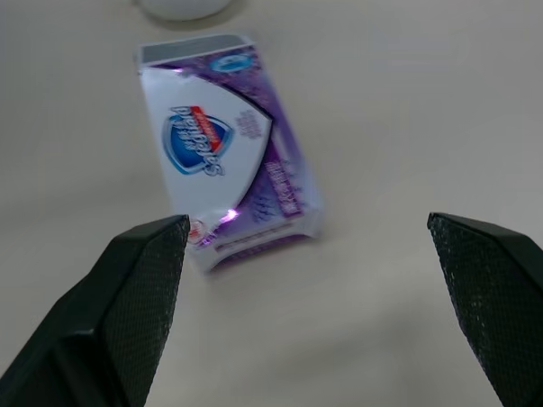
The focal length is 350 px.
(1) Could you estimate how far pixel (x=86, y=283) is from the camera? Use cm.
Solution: 6.2
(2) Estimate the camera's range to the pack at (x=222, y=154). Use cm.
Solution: 15.6
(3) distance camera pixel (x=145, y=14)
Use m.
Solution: 0.243
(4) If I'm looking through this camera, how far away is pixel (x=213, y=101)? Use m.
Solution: 0.168
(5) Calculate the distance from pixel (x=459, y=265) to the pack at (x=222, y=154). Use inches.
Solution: 4.1
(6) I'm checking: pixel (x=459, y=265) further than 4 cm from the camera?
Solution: yes
